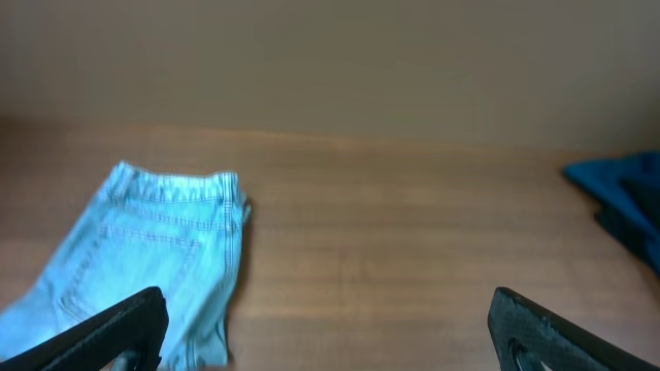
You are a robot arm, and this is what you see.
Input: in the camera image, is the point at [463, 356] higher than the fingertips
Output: No
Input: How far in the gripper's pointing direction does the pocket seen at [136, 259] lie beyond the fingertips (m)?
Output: 0.261 m
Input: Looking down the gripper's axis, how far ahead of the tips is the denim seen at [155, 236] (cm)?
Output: 29.5 cm
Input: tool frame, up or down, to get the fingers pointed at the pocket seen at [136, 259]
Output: Down
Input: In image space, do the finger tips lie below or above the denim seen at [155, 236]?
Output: Below
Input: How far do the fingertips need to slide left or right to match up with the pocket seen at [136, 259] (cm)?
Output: Left by 24.3 cm
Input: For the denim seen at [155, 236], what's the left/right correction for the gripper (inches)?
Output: Left by 9.2 in
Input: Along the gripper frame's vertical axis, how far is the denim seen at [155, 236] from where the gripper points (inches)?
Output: Down by 7.1 in
